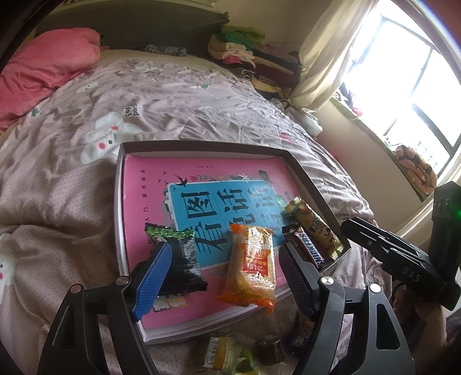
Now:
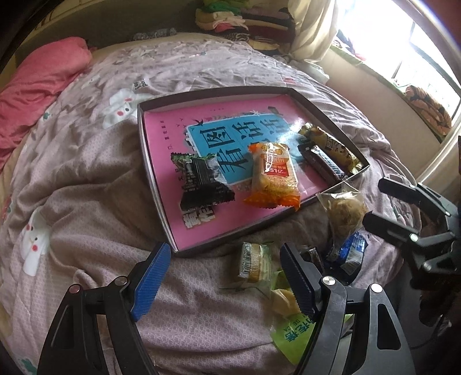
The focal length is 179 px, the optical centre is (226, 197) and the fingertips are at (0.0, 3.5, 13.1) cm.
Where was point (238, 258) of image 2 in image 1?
[204, 349]
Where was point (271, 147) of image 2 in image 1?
[254, 233]
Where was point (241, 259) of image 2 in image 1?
[207, 353]
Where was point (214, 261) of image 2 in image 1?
[179, 347]
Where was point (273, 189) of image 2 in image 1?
[249, 293]
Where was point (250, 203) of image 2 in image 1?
[222, 300]
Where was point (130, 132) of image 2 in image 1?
[107, 175]
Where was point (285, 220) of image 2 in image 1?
[256, 314]
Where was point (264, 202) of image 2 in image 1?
[237, 302]
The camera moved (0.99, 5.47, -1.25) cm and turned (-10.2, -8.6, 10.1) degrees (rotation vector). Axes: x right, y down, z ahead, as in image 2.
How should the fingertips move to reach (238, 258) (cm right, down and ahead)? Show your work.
Match in image 1: (204, 349)
Lens distortion: too large to triangulate
Estimated depth ≈ 14.0 cm
Right of the camera = (x − centre x) × depth / focal length = (238 − 226) × 14.0 / 179 = 0.9 cm
Down from the camera = (y − centre y) × depth / focal length = (258 − 197) × 14.0 / 179 = 4.8 cm
From the fingertips = (right, down, depth) − fingertips = (0.9, 4.8, 14.0) − (0.0, 3.5, 13.1) = (0.9, 1.3, 0.9) cm
Is that point where the fingertips would close? maybe
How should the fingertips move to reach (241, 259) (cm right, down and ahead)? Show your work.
Match in image 1: (207, 353)
Lens distortion: too large to triangulate
Estimated depth ≈ 13.4 cm
Right of the camera ≈ 1.2 cm
Down from the camera ≈ 4.9 cm
From the fingertips = (right, down, depth) − fingertips = (1.2, 4.9, 13.4) − (0.0, 3.5, 13.1) = (1.2, 1.4, 0.3) cm
Is that point where the fingertips would close? maybe
